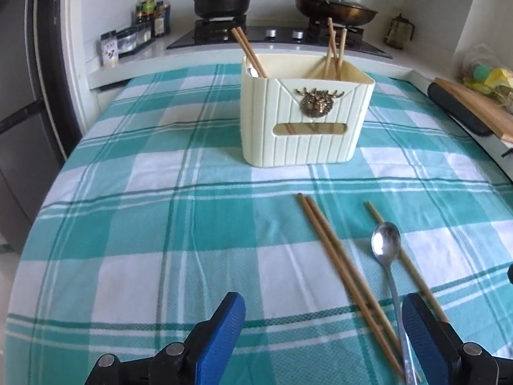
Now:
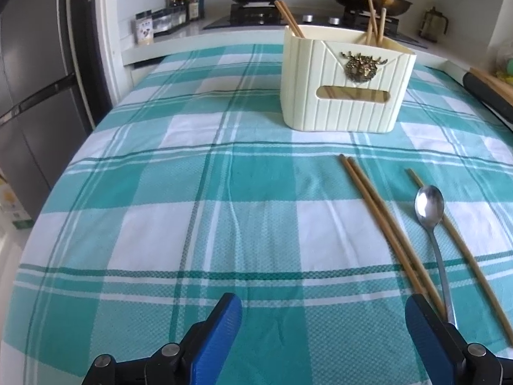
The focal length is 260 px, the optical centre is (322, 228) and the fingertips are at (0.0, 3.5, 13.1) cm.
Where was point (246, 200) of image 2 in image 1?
[210, 249]
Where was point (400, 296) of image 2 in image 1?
[357, 336]
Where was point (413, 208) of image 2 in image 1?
[370, 246]
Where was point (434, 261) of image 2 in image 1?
[390, 297]
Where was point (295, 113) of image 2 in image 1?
[254, 151]
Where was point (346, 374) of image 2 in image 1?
out of view
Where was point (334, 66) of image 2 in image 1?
[289, 103]
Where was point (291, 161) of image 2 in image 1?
[250, 204]
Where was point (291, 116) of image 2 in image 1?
[250, 153]
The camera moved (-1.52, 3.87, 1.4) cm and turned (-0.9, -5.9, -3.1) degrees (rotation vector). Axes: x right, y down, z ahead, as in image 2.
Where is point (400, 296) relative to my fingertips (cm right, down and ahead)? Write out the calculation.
Match in image 1: (357, 336)
Lens distortion: too large to triangulate
Estimated depth ≈ 19.6 cm
Right of the camera ≈ 6.3 cm
Down from the camera ≈ 5.4 cm
Offset = (right, down, depth) − fingertips = (6.3, 5.4, 19.6) − (0.0, 3.5, 13.1) = (6.3, 1.9, 6.5) cm
Would closing now pinch that exact spot? no
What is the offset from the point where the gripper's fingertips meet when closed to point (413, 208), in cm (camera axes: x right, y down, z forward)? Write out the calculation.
Match in image 1: (370, 246)
Lens distortion: small
With the camera's turn undone = (370, 246) rotated by (0.9, 5.9, 3.1) degrees = (397, 246)
Shift in y = 246 − 208 = 38 px
Pixels from centre = 246 − 228 = 18 px
Depth = (focal length × move down − pixels from centre × move ahead) / shift = (260 × 3.87 − 18 × 1.4) / 38 = (1006.2 − 25.2) / 38 = 981 / 38 = 25.8 cm
Right of the camera ≈ 9.6 cm
Down from the camera ≈ -2.1 cm
Offset = (right, down, depth) − fingertips = (9.6, -2.1, 25.8) − (0.0, 3.5, 13.1) = (9.6, -5.6, 12.7) cm
Would closing now pinch that exact spot? no
